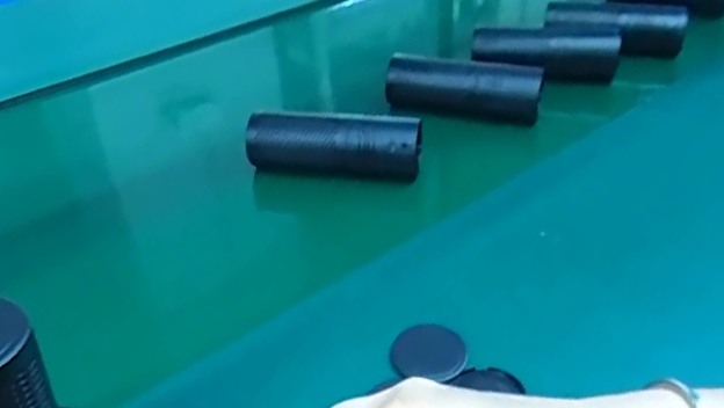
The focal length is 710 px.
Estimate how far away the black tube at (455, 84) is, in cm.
75.2
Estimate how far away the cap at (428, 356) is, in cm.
48.2
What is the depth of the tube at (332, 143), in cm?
66.7
